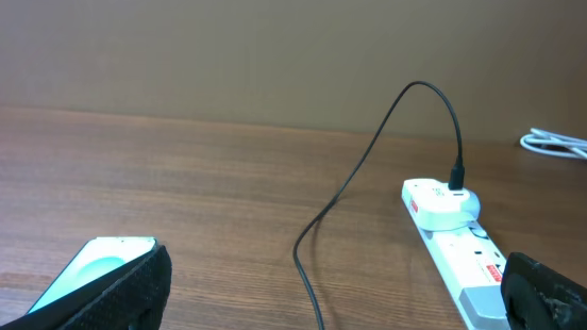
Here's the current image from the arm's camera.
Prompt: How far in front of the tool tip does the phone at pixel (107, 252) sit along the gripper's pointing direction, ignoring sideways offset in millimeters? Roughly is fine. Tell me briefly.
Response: 180mm or so.

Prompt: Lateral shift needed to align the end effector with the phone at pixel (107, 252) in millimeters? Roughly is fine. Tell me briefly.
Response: 220mm to the left, approximately.

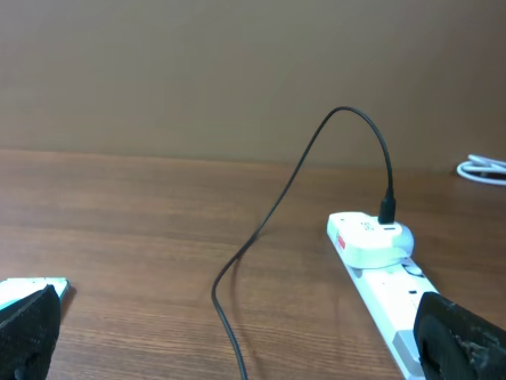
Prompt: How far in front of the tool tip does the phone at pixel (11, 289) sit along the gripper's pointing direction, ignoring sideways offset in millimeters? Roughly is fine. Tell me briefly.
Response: 193mm or so.

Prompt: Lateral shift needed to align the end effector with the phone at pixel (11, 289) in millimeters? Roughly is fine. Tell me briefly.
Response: 212mm to the left, approximately.

